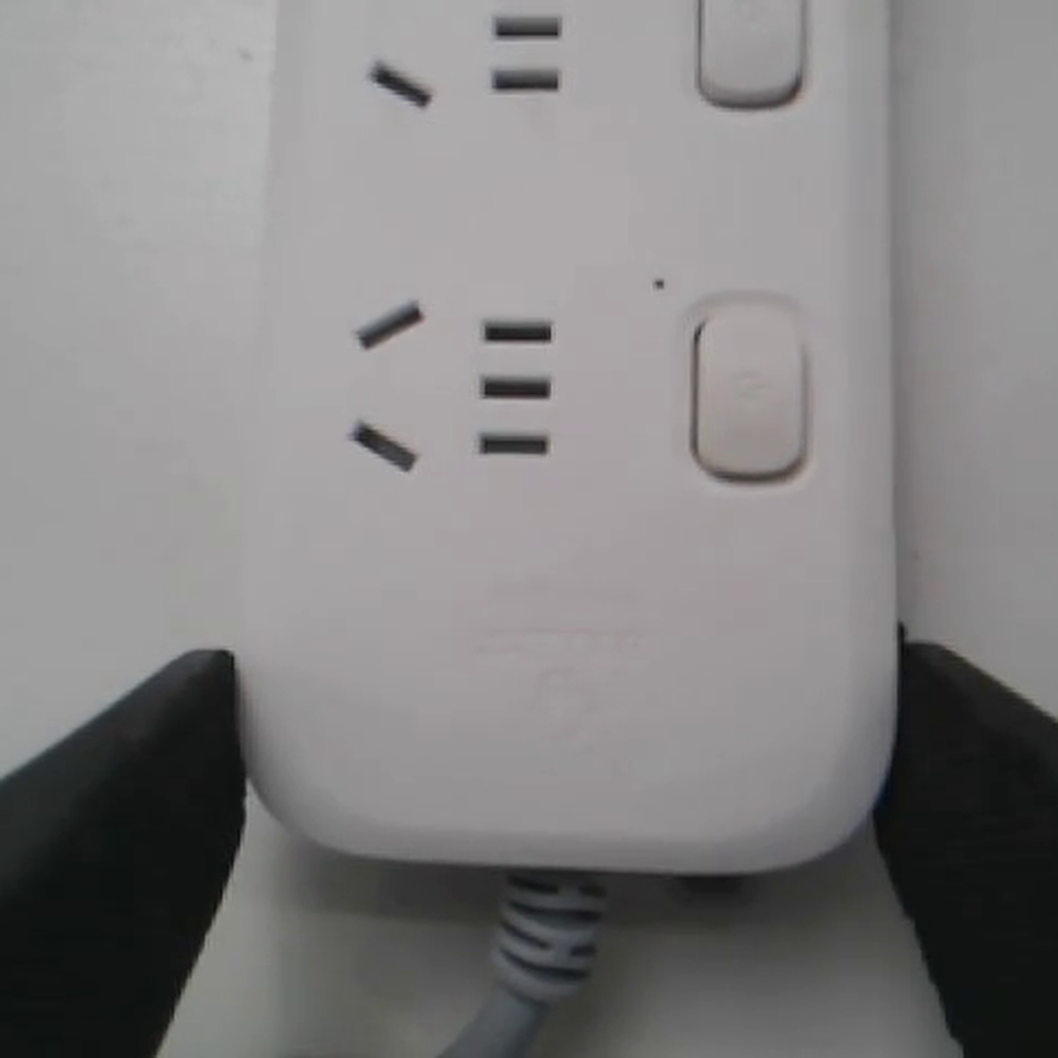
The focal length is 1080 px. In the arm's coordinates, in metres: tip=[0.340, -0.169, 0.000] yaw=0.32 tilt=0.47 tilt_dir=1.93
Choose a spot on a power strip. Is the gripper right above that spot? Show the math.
Power strip: at (558, 554)
Going straight down, the gripper lands at: (568, 769)
Error right in the image ~ -0.002 m
Error up in the image ~ 0.024 m
Image right, in the arm's axes = (cos(yaw), sin(yaw)) = (cos(0.32), sin(0.32)) = (0.949, 0.315)
Image up, in the arm's axes = (-sin(yaw), cos(yaw)) = (-0.315, 0.949)
Move = error right * image right + error up * image up = -0.002 * (0.949, 0.315) + 0.024 * (-0.315, 0.949) = (-0.009, 0.022) m
Target = tip + move = (0.340, -0.169) + (-0.009, 0.022) = (0.331, -0.147) m
Length of the move = sqrt((-0.009)**2 + 0.022**2) = 0.024 m
Lined up (within 0.02 m)? 0.024 >= 0.02, so no
